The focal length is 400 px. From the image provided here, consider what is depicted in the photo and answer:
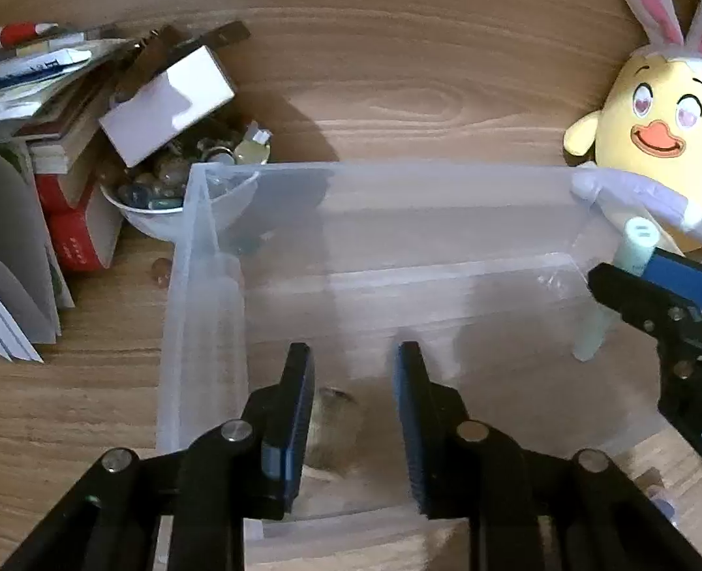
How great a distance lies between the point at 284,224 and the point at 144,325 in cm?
10.0

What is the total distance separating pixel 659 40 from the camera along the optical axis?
22.5cm

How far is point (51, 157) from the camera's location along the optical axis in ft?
0.497

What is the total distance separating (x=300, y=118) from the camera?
28.2 centimetres

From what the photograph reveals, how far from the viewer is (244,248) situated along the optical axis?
21.4cm

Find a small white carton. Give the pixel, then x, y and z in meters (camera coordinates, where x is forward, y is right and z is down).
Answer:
(167,107), at (0.181, -0.098, -0.092)

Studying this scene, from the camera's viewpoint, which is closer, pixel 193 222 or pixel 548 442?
pixel 193 222

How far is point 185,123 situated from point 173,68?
31mm

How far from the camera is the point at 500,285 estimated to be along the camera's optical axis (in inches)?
9.88

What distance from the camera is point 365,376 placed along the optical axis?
0.200 metres

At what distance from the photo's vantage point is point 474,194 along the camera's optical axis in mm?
217

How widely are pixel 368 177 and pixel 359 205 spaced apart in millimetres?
18

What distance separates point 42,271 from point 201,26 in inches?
7.22

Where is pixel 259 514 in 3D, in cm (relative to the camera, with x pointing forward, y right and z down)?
(6.7, -1.8, 4.5)

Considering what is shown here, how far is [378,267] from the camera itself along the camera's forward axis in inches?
9.68

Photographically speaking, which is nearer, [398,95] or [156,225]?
[156,225]

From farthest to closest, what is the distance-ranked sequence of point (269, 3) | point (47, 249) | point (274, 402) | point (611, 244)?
point (611, 244), point (269, 3), point (47, 249), point (274, 402)

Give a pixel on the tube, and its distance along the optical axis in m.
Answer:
[639, 237], 0.129 m

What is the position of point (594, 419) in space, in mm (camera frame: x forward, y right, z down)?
(188, 137, 79)

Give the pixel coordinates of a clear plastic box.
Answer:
(383,168)
